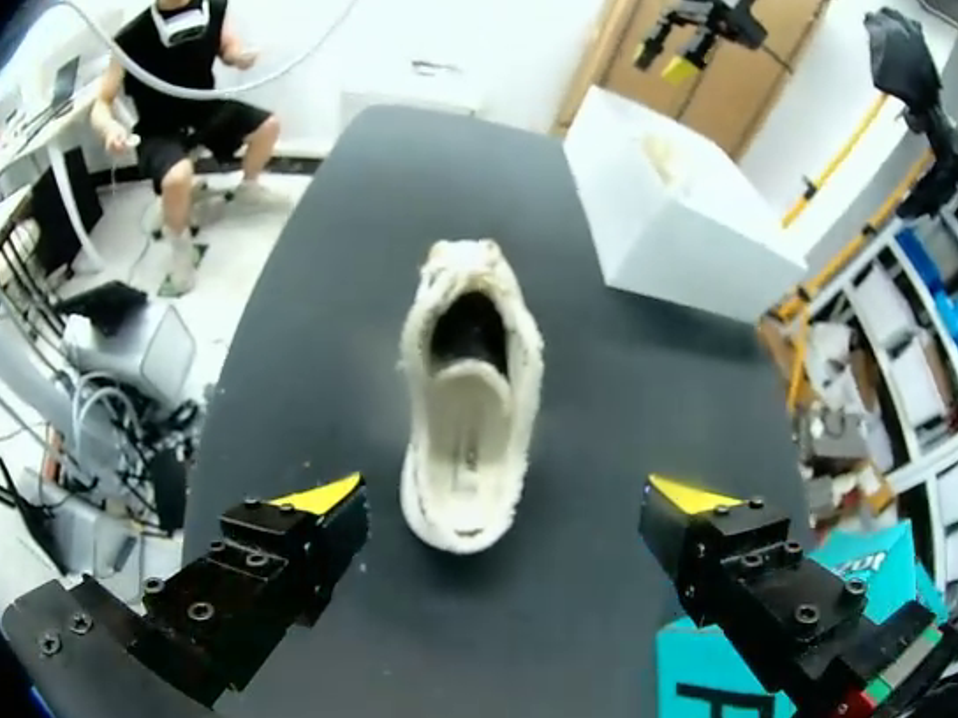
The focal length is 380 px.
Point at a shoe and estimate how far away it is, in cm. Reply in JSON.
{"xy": [465, 395], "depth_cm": 24.0}
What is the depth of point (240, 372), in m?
0.257
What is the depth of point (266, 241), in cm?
119.0
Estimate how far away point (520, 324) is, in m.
0.244
